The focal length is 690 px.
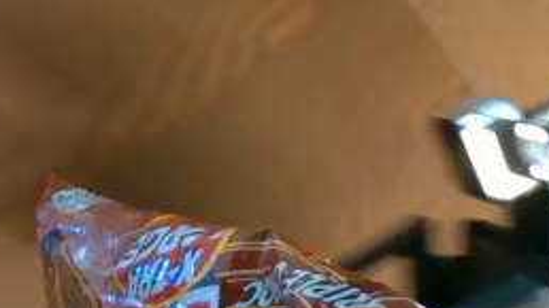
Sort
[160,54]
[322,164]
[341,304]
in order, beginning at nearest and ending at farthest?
[341,304], [160,54], [322,164]

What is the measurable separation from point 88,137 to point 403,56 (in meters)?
0.42

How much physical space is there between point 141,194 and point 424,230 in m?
0.27

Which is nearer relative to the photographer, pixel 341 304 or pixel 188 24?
pixel 341 304

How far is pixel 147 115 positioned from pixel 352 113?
0.767ft

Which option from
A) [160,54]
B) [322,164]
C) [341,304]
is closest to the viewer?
[341,304]

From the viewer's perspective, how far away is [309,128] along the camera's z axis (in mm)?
678

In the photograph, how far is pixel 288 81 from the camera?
692 millimetres

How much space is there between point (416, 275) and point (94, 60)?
343 millimetres

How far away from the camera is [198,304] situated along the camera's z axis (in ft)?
0.38

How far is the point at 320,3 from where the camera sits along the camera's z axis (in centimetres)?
77.7

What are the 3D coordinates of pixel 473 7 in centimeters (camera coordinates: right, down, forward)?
(24.7, -18.2, 85.3)

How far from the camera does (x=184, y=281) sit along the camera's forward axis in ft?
0.40

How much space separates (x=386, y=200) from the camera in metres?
0.70

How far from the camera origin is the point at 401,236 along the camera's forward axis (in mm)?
336

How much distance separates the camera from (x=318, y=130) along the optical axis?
685mm

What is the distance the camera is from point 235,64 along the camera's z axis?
0.66 metres

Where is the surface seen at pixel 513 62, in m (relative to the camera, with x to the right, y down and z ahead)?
(0.303, -0.118, 0.857)

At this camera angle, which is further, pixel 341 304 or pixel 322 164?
pixel 322 164

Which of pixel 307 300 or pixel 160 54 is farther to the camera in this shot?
pixel 160 54

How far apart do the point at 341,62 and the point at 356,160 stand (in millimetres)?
118

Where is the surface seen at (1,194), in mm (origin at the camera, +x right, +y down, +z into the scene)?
(-171, 28, 484)

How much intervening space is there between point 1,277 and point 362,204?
0.33 meters
